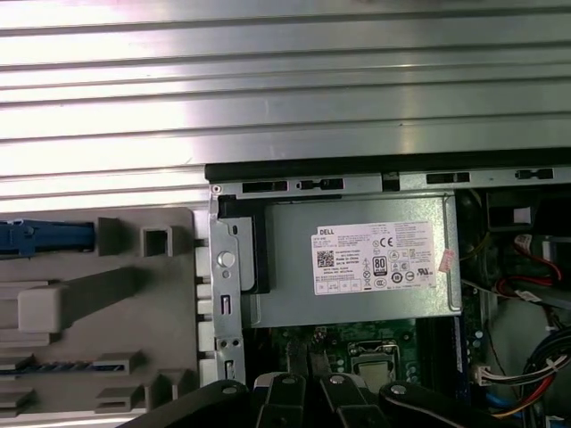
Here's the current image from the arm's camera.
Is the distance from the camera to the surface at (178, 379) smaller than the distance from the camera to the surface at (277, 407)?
No

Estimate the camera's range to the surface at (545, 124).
About 388 millimetres

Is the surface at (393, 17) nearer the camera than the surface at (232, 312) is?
No

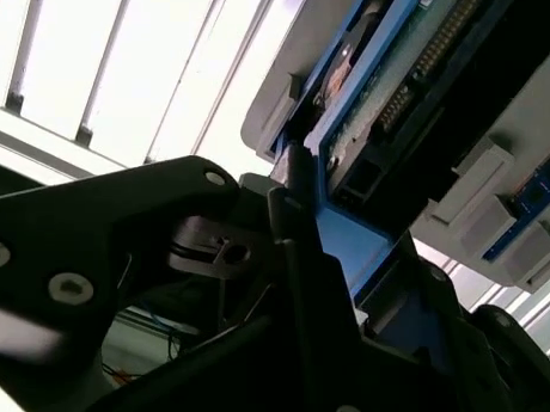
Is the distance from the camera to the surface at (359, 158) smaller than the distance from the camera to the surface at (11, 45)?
Yes

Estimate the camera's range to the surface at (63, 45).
About 255 millimetres

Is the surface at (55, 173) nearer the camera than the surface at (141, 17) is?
No

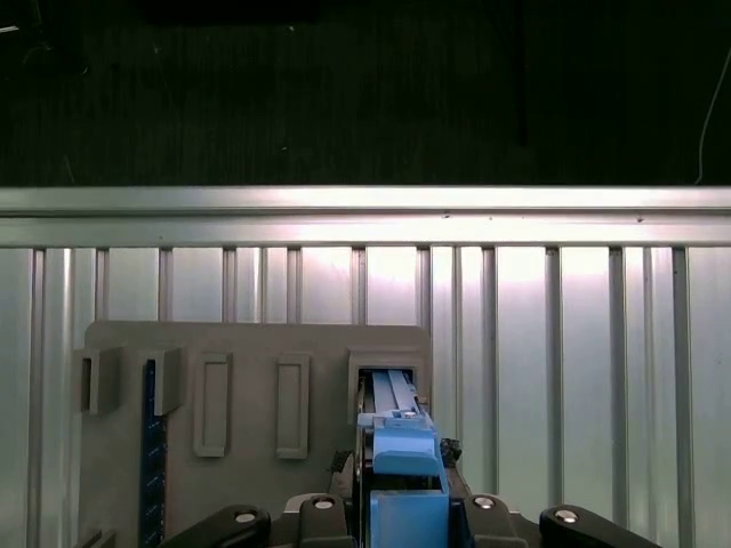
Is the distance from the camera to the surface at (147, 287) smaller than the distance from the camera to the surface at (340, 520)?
No

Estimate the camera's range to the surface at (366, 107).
About 1083 millimetres

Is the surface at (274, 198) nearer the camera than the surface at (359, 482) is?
No

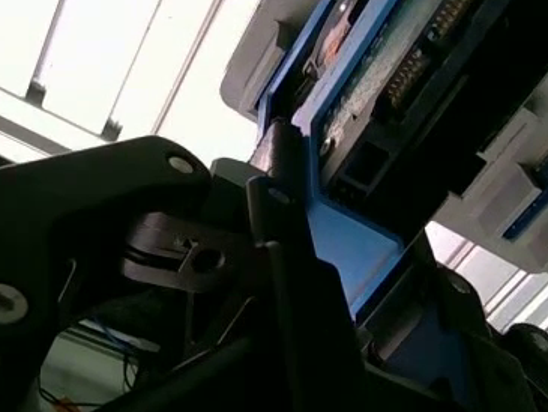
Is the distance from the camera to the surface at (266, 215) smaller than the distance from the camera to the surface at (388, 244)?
Yes

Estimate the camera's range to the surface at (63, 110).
About 301 millimetres

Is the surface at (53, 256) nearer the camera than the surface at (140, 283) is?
Yes

